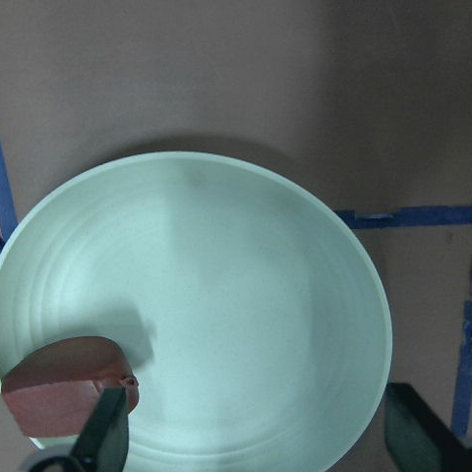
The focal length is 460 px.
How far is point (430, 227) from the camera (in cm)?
22.6
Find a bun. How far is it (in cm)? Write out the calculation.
Position in the image: (63, 398)
Opposite edges: (10, 411), (128, 362)
Size in pixels = sqrt((128 - 10)^2 + (411 - 362)^2) = 128 px
Real size ≈ 5.9 cm
Distance = focal length * real size / size in pixels = 460 * 5.9 / 128 = 21.2 cm
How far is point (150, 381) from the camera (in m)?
0.256
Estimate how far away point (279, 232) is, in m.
0.224
